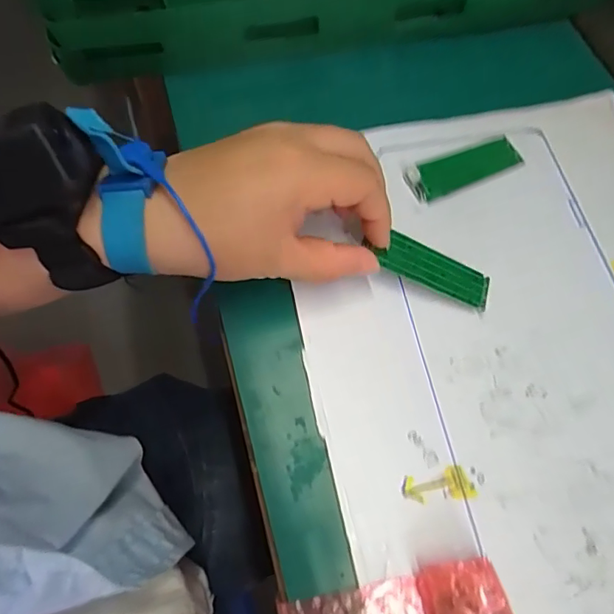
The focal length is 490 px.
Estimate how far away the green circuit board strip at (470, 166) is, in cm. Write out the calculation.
Opposite edges: (410, 189), (514, 147)
True size ≈ 6.9 cm
Size in pixels = sqrt((514 - 410)^2 + (189 - 147)^2) = 112 px
Depth = focal length * true size / size in pixels = 490 * 6.9 / 112 = 30.2 cm
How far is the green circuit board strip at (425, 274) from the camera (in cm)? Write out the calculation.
Opposite edges: (364, 240), (486, 301)
True size ≈ 7.3 cm
Size in pixels = sqrt((486 - 364)^2 + (301 - 240)^2) = 136 px
Depth = focal length * true size / size in pixels = 490 * 7.3 / 136 = 26.3 cm
